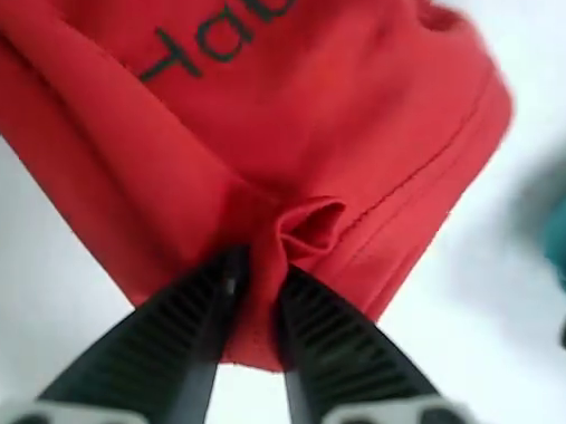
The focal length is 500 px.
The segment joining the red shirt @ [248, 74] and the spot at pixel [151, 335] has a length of 91 mm.
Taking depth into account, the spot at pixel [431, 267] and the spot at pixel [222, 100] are 105 mm apart.
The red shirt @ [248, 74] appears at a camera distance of 157 mm.
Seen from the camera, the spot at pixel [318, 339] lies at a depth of 99 mm.
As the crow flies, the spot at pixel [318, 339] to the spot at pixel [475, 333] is 137 mm.
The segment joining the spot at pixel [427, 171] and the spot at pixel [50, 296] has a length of 154 mm.
